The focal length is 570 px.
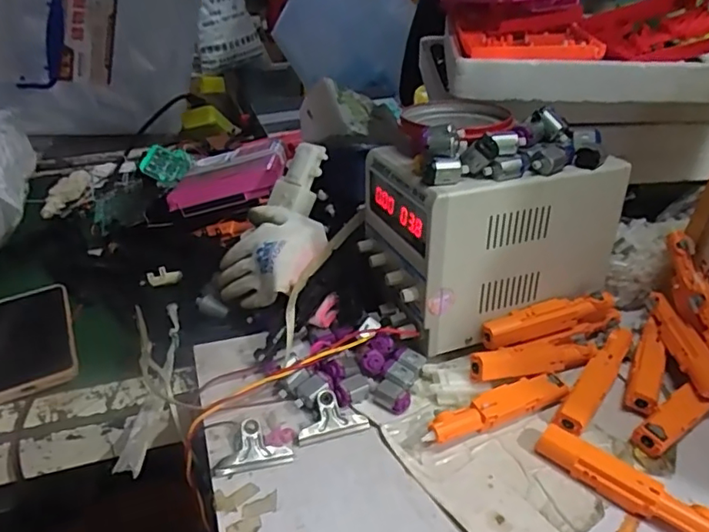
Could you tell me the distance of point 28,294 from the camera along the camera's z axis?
0.599m

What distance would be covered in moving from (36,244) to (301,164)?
0.383 metres

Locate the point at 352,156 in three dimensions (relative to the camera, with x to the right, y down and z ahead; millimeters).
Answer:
(-2, -113, 592)

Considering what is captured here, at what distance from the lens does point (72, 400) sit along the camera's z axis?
1.549 feet

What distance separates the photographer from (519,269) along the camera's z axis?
0.469m

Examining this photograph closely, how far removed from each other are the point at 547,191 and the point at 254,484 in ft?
1.001

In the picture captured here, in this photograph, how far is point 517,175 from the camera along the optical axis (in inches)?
17.07

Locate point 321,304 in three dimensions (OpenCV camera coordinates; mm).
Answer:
(-29, 33, 500)

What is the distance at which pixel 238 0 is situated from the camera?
250.1 centimetres

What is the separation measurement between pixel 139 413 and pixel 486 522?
28.0 centimetres

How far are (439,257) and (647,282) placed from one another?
0.230 metres

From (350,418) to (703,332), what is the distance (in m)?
0.295

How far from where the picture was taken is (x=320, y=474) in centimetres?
40.2

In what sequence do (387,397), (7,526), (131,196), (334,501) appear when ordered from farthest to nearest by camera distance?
(7,526) > (131,196) > (387,397) > (334,501)

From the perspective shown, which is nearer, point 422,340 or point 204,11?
point 422,340

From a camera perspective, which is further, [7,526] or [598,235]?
[7,526]

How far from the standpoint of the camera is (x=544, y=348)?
1.542 ft

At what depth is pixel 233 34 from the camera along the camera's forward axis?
2594 millimetres

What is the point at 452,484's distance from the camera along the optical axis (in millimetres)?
397

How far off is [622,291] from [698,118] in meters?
0.228

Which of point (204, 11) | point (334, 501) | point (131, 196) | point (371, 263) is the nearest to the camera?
point (334, 501)

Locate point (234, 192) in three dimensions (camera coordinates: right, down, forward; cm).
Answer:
(-13.3, -8.2, 63.6)
